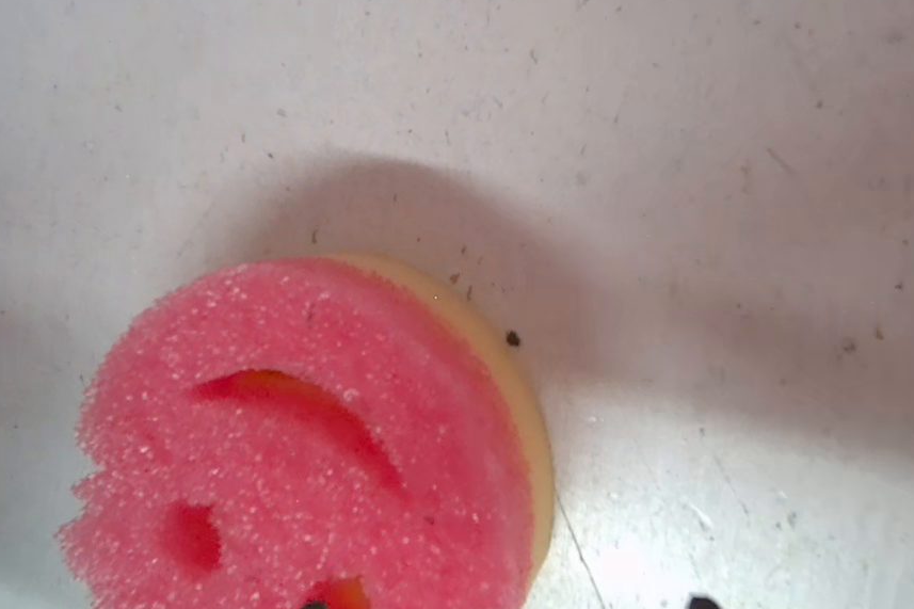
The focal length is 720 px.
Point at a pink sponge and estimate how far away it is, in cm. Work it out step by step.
Location: (311, 422)
Opposite edges: (79, 431), (532, 574)
Size in pixels = sqrt((532 - 79)**2 + (574 - 431)**2) = 475 px
Physical size ~ 10.4 cm
Distance = focal length * physical size / size in pixels = 720 * 10.4 / 475 = 15.8 cm
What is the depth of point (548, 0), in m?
0.16
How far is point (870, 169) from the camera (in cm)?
14.3
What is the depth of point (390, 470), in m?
0.14
